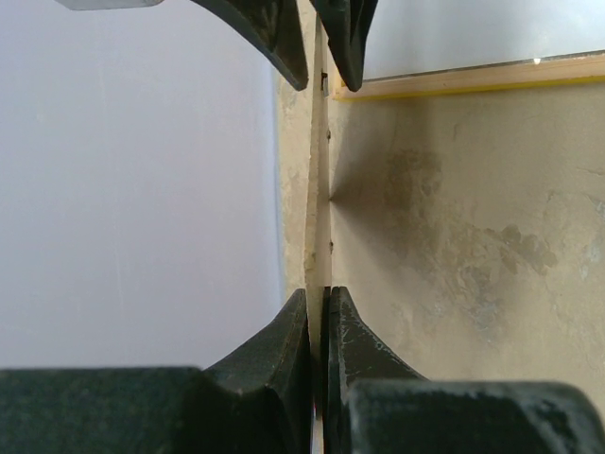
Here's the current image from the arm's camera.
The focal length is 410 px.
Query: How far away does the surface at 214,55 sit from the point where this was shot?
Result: 61.4 cm
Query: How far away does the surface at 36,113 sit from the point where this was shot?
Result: 48.8 cm
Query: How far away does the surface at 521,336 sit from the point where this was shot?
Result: 37.8 cm
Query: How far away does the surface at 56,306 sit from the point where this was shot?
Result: 50.9 cm
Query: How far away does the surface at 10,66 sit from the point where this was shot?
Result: 47.3 cm
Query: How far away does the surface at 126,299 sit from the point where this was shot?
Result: 55.8 cm
